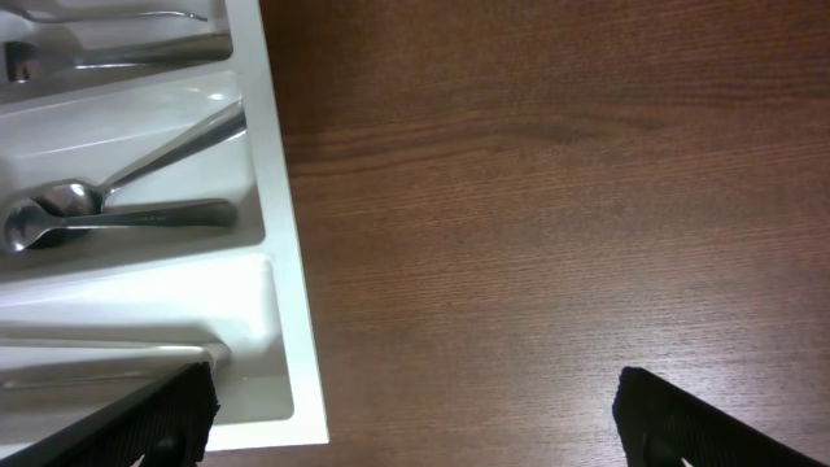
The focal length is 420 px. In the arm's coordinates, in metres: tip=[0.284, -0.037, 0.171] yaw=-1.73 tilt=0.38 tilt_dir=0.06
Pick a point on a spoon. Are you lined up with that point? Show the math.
Spoon: at (27, 222)
Going straight down, the gripper lands at: (436, 268)
Offset right in the image ≈ -0.291 m
Offset up in the image ≈ 0.028 m
Image right, in the arm's axes = (cos(yaw), sin(yaw)) = (cos(-1.73), sin(-1.73)) = (-0.159, -0.987)
Image up, in the arm's axes = (-sin(yaw), cos(yaw)) = (0.987, -0.159)
Move = offset right · image right + offset up · image up = -0.291 · (-0.159, -0.987) + 0.028 · (0.987, -0.159) = (0.074, 0.283) m
Goal = tip + move = (0.284, -0.037) + (0.074, 0.283) = (0.358, 0.246) m
Distance to move = √(0.074² + 0.283²) = 0.293 m
Lined up (within 0.02 m)? 0.293 ≥ 0.02, so no
